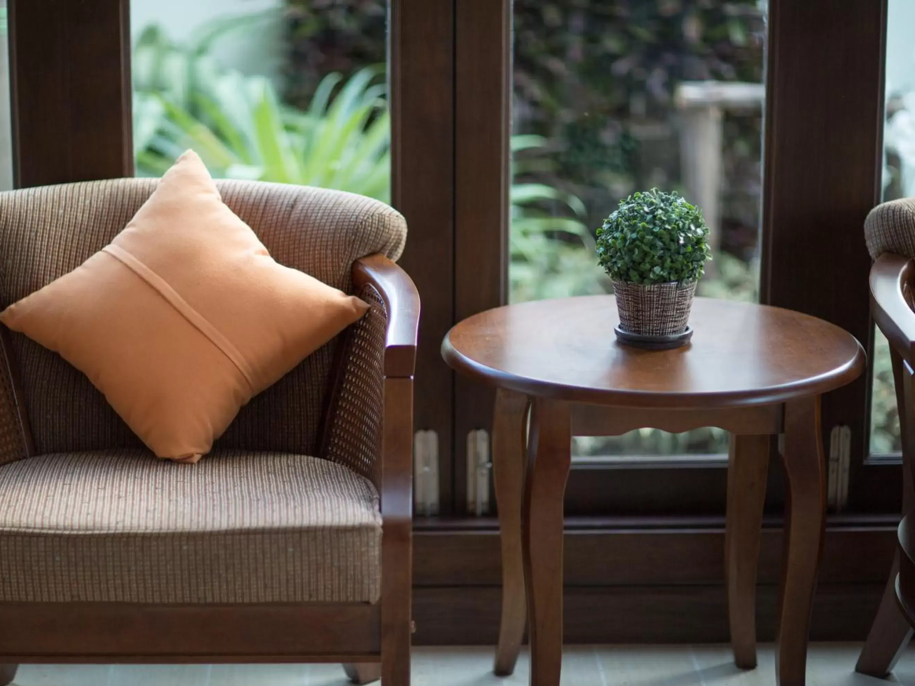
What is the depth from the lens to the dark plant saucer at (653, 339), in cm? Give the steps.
Edges: (614, 333), (692, 335)
Actual size across the view ≈ 11.4 cm
Size in the image = √((692 − 614)² + (335 − 333)²) = 78 px
Focal length ≈ 2670 px
Depth = focal length × actual size ÷ size in the image = 2670 × 11.4 ÷ 78 = 390.2 cm
